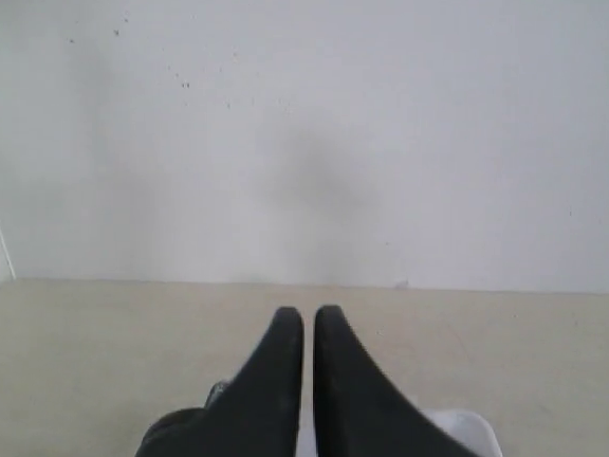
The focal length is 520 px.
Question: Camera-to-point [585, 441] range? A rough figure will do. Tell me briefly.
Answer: It's 43 cm away.

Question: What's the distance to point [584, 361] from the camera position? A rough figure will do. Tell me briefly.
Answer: Depth: 52 cm.

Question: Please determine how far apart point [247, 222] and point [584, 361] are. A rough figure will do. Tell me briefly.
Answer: I get 48 cm.

